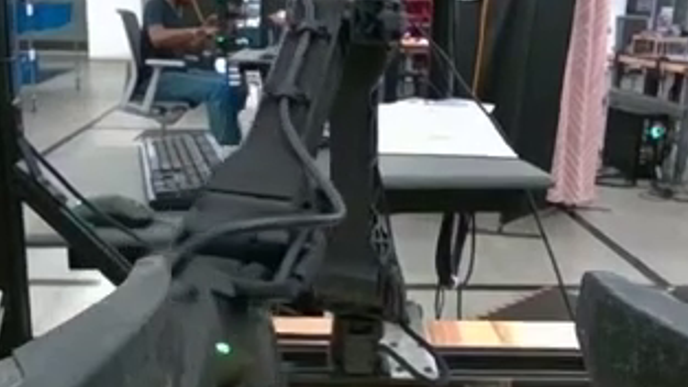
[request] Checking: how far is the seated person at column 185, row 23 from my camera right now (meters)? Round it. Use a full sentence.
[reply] The seated person at column 185, row 23 has a depth from the camera of 4.0 m.
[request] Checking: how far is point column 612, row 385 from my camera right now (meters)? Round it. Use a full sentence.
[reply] Point column 612, row 385 has a depth from the camera of 0.1 m.
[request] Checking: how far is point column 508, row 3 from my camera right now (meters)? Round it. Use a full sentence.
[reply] Point column 508, row 3 has a depth from the camera of 3.6 m.
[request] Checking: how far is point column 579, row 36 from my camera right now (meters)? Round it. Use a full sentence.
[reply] Point column 579, row 36 has a depth from the camera of 3.6 m.
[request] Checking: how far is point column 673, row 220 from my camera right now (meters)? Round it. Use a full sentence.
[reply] Point column 673, row 220 has a depth from the camera of 4.1 m.
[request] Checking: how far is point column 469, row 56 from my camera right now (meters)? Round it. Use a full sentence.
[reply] Point column 469, row 56 has a depth from the camera of 4.0 m.
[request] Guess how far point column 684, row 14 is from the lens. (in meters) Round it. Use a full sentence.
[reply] The depth of point column 684, row 14 is 5.2 m.
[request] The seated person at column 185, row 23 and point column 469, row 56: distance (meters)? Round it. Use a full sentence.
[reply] Point column 469, row 56 lies at a distance from the seated person at column 185, row 23 of about 1.6 m.
